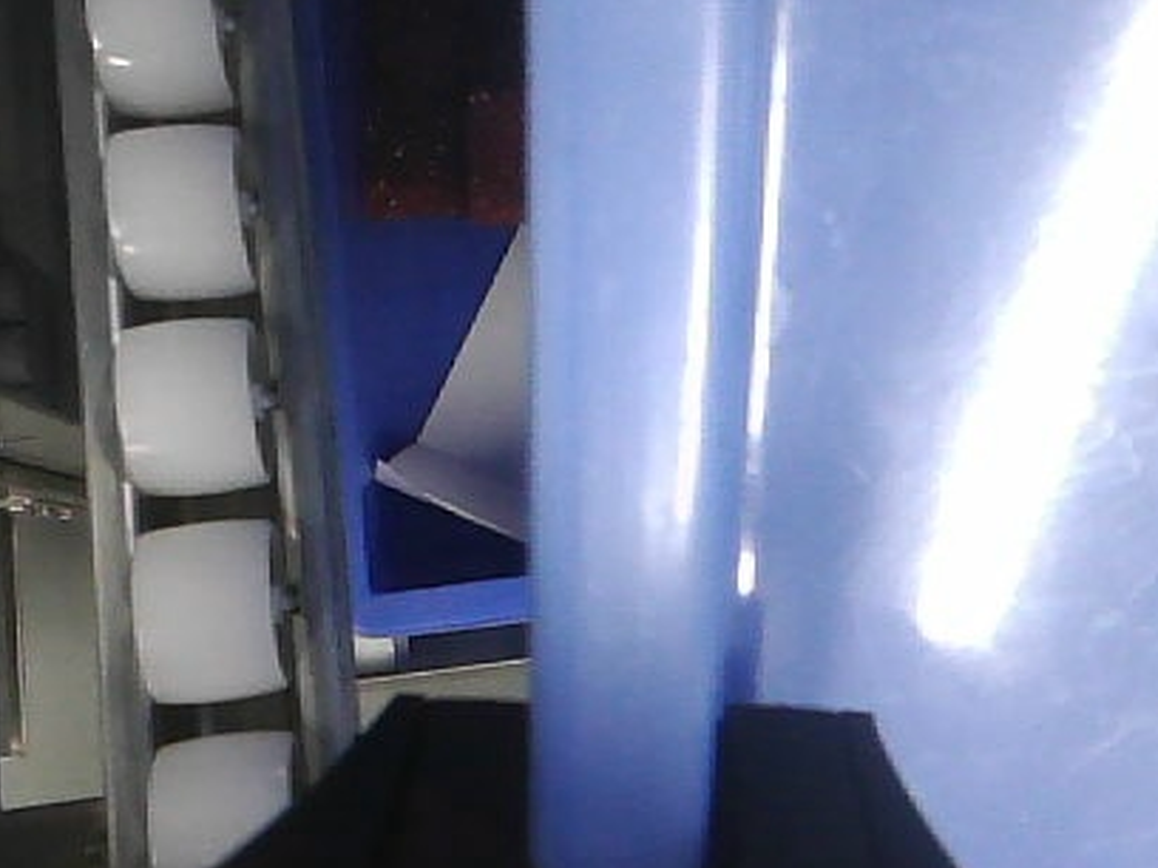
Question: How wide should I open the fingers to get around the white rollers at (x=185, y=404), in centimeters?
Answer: 2.5 centimeters

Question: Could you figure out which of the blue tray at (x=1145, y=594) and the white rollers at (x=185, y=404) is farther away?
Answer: the white rollers

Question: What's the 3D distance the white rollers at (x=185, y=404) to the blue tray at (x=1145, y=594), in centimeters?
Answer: 17.0 centimeters

